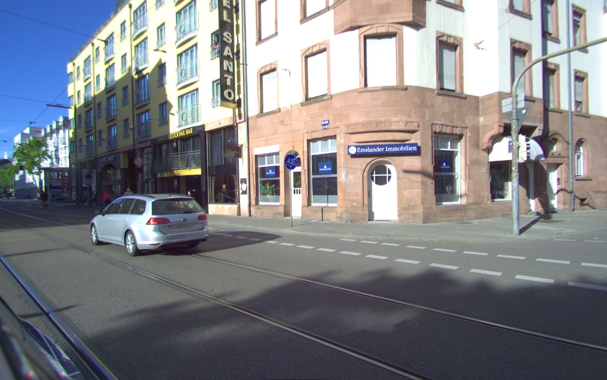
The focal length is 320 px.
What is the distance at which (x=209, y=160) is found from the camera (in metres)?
19.2

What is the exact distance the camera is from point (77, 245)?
917cm

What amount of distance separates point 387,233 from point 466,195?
5516 millimetres

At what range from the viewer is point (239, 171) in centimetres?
1694

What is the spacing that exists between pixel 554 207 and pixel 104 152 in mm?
35868

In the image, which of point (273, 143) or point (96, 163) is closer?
point (273, 143)

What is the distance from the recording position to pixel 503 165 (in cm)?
1494

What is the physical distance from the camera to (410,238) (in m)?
9.35

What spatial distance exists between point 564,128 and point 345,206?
517 inches

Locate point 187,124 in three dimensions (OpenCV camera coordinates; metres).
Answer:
(-7.00, -3.91, 19.88)

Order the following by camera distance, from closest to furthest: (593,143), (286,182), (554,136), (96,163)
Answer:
(286,182) < (554,136) < (593,143) < (96,163)

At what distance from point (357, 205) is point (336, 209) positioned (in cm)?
85

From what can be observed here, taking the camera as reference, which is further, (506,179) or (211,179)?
(211,179)

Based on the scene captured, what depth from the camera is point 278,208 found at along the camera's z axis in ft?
49.5

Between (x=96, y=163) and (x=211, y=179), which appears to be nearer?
(x=211, y=179)

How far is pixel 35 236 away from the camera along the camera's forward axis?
455 inches

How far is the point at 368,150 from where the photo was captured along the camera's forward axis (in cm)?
1219

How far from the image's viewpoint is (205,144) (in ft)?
62.0

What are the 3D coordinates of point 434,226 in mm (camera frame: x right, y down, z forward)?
(4886, 1327, 11363)

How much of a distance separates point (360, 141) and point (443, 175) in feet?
19.4

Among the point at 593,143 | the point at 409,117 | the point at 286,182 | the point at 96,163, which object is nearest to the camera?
the point at 409,117

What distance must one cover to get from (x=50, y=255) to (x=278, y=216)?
8941 millimetres

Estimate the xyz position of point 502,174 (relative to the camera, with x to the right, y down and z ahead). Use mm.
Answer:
(9583, -654, 14814)
